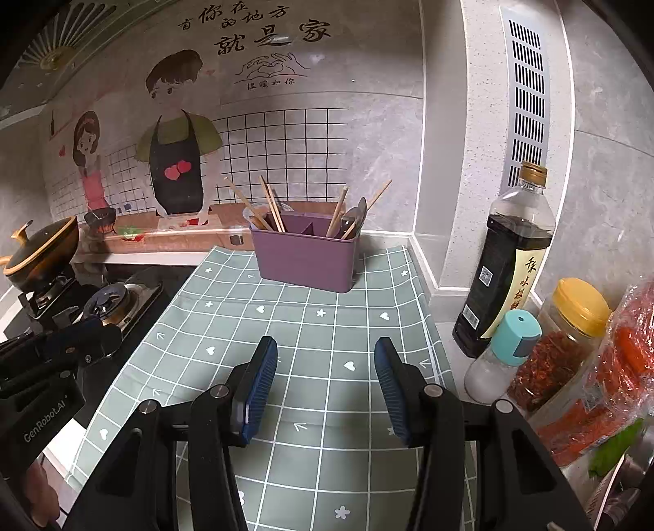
Question: Does the surface at x=415, y=86 sit beyond the 200mm mark from the camera?
Answer: yes

Question: Does the surface at x=207, y=94 sit beyond the 300mm mark from the camera?
Answer: yes

Question: Does the surface at x=254, y=305 sit beyond the 200mm mark from the camera?
Answer: yes

Question: Does the surface at x=301, y=290 sit beyond the 300mm mark from the camera?
Answer: yes

Question: Does the surface at x=357, y=169 sit beyond the 200mm mark from the camera?
Answer: yes

Question: Does the surface at x=321, y=378 sit beyond the 600mm mark from the camera?
Answer: no

Question: camera to the surface at x=348, y=76 distance pls
(in mm) Tell me briefly.
Answer: 353mm.

